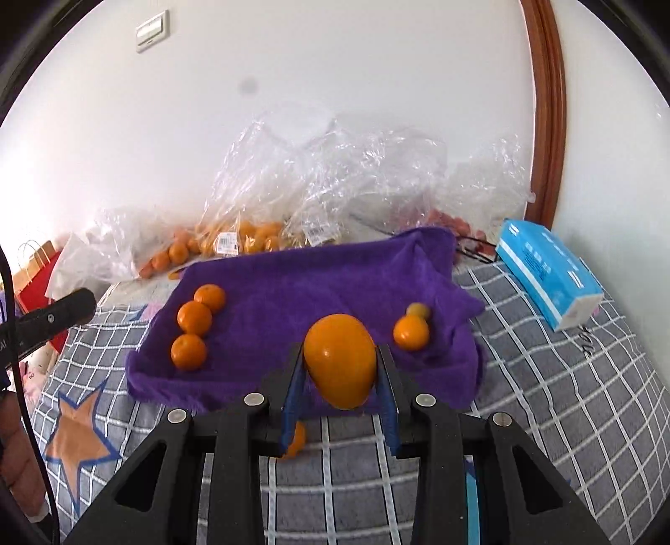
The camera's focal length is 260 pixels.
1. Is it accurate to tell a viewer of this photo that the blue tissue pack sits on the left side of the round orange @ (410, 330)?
No.
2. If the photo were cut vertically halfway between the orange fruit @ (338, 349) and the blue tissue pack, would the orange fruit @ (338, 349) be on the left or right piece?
Left.
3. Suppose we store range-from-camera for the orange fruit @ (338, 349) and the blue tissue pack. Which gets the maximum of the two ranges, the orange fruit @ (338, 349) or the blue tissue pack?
The blue tissue pack.
